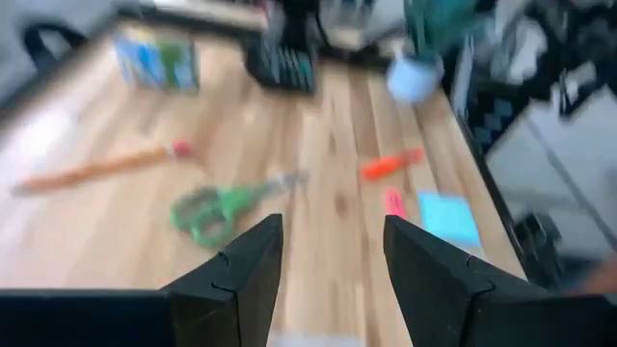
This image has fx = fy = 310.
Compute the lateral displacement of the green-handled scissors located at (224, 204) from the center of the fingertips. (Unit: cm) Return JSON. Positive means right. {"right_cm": -11.9}
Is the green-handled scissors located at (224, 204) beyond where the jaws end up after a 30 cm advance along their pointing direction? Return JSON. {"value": false}
